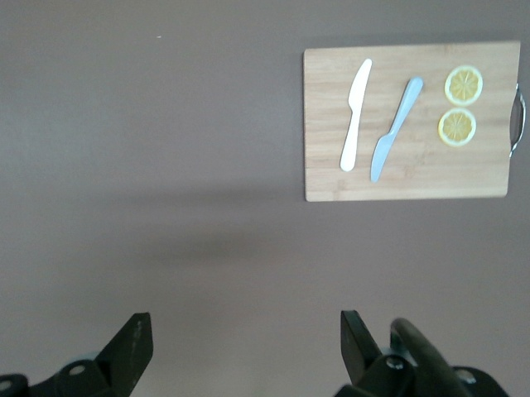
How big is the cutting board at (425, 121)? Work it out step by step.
Physical size ≈ 32.5 cm
Edges: (305, 124), (509, 119)
Size in pixels = √((509 - 305)² + (124 - 119)²) = 204 px
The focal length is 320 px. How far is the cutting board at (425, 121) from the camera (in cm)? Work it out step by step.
Distance = focal length × physical size / size in pixels = 320 × 32.5 / 204 = 51.0 cm
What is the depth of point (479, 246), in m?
0.55
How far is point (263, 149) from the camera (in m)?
0.53
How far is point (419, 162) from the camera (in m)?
0.52
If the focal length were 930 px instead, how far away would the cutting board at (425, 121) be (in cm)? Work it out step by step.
Distance = focal length × physical size / size in pixels = 930 × 32.5 / 204 = 148.2 cm
